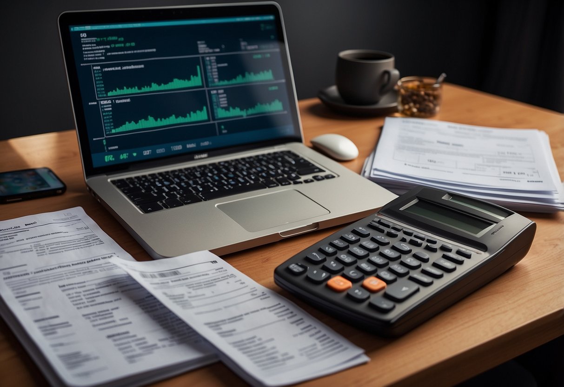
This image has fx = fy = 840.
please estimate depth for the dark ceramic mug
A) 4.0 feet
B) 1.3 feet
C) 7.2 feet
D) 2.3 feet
A
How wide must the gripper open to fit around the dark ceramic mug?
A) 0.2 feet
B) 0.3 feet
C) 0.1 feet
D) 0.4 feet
B
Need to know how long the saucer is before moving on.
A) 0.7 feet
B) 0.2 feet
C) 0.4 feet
C
